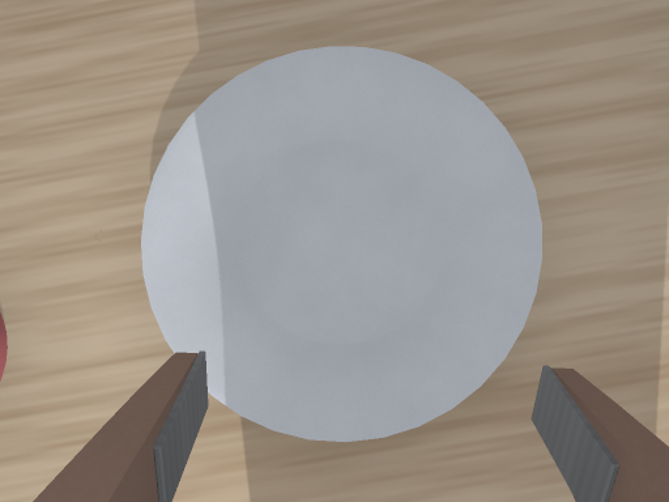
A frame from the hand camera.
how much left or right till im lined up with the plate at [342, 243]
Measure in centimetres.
left by 0.5
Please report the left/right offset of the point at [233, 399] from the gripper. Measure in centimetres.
left by 4.3
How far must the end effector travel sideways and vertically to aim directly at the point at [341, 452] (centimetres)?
left by 0.5, down by 7.6
